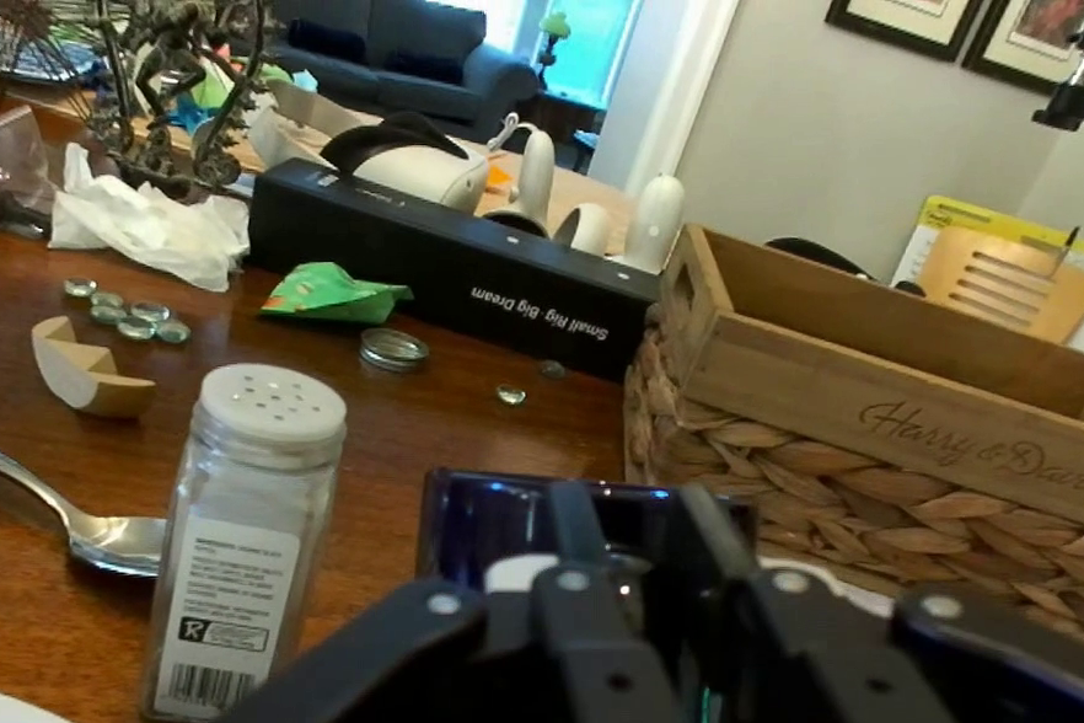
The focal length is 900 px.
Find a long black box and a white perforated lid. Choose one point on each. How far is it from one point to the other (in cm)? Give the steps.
Long black box: at (543, 299), depth ~ 63.4 cm
White perforated lid: at (264, 401), depth ~ 24.3 cm
Offset across the image ~ 14.4 cm
Depth offset = 63.4 - 24.3 = 39.1 cm
Distance = sqrt(offset across the image**2 + depth offset**2) = sqrt(14.4**2 + 39.1**2) = 41.7 cm
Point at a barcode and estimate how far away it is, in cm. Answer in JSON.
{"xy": [210, 686], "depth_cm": 26.6}
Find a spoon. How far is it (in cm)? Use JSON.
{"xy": [117, 542], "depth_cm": 32.1}
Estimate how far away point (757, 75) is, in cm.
227.9
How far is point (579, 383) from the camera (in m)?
0.633
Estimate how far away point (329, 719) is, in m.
0.096
